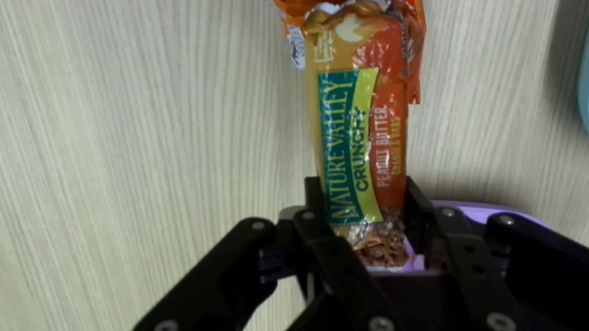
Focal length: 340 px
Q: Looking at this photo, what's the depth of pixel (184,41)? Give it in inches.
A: Roughly 8.9 in.
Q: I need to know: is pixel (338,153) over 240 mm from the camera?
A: no
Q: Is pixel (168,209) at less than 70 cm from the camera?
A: yes
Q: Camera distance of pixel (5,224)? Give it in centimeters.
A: The camera is 28.7 cm from pixel (5,224).
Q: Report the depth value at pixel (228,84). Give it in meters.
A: 0.236 m, roughly.
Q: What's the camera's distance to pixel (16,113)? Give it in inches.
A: Its depth is about 9.9 in.
